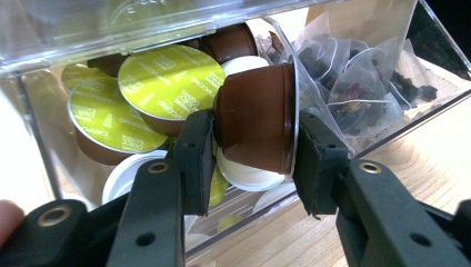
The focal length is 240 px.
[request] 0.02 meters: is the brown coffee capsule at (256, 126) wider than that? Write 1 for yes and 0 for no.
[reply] 1
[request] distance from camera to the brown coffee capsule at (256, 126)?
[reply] 9.2 centimeters.
